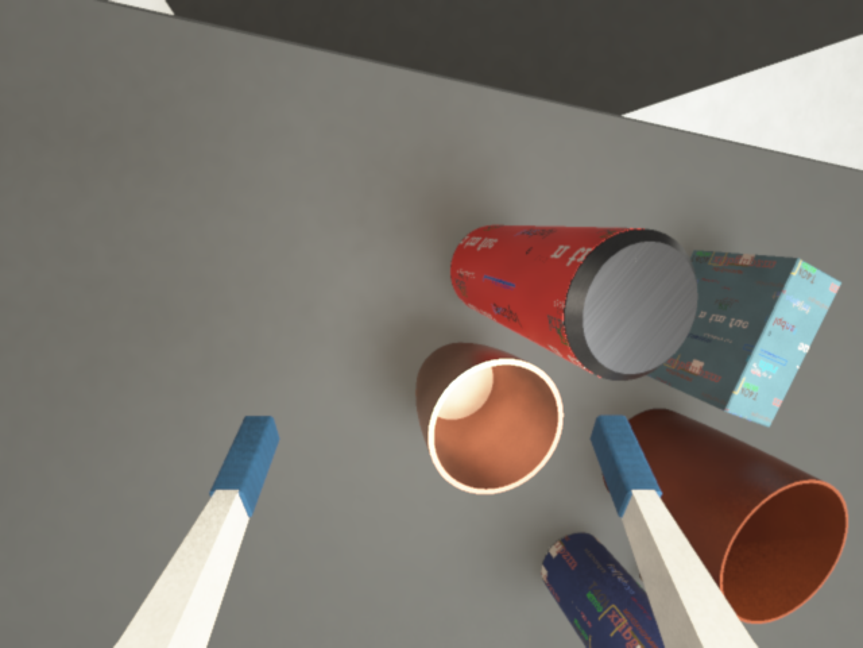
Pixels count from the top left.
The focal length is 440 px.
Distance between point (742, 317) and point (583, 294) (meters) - 0.181 m
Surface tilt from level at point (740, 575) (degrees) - 89°
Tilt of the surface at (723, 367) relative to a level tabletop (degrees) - 90°
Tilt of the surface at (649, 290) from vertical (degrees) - 90°
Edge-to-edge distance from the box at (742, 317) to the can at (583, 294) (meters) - 0.112 m
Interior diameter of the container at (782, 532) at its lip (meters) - 0.086 m
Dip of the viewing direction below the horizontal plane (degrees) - 70°
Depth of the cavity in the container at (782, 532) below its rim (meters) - 0.103 m
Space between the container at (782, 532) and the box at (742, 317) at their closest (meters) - 0.015 m
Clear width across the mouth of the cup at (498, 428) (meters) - 0.067 m
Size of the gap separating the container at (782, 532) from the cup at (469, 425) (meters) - 0.094 m
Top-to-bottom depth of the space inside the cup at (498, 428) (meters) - 0.066 m
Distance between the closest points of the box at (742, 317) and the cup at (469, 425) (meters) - 0.102 m
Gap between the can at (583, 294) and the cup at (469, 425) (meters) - 0.012 m
